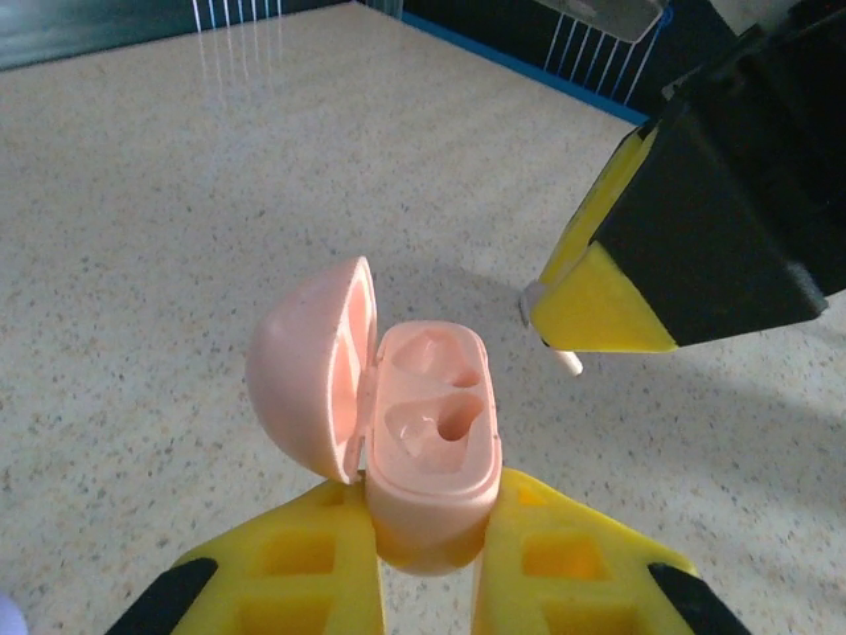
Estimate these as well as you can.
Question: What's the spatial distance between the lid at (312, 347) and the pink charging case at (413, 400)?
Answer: 22 mm

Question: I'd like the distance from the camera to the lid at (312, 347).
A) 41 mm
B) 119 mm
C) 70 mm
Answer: C

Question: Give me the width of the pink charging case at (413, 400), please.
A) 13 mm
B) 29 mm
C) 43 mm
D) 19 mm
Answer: C

